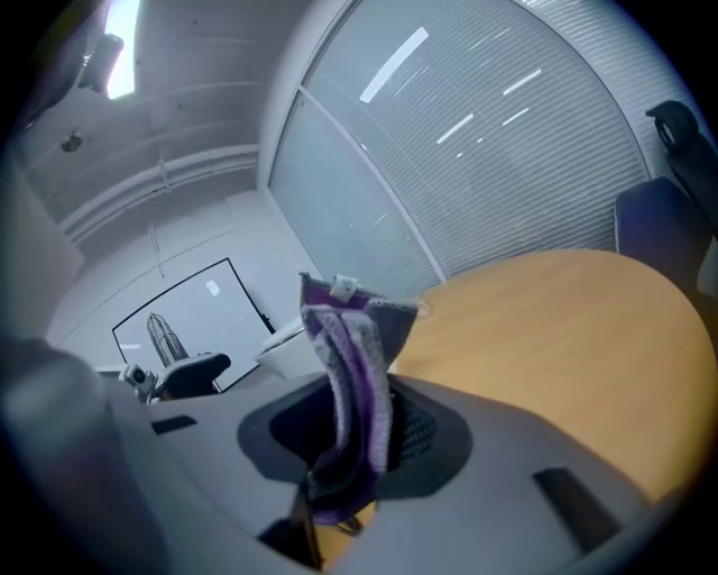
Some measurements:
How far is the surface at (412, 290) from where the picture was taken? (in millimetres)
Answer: 1036
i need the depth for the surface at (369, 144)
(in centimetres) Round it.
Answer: 75
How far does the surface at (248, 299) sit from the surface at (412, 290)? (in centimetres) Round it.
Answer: 125
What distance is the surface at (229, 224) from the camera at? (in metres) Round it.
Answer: 1.51
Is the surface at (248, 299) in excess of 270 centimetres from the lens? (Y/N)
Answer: N.
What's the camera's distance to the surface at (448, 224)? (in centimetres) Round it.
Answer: 73
